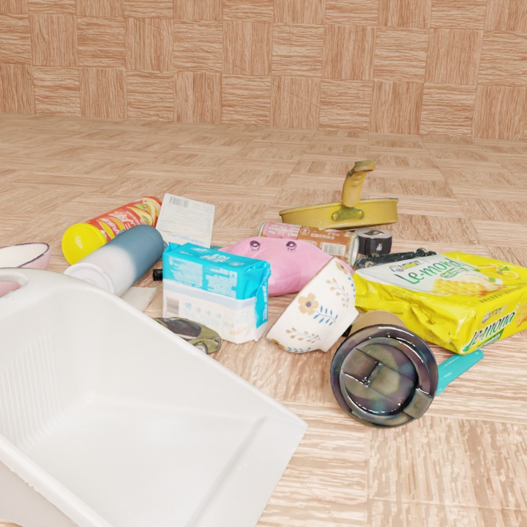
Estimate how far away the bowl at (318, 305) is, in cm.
71.5
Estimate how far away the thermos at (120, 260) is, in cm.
85.6
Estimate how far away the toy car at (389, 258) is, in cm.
97.7
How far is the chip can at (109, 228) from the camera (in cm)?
102.8
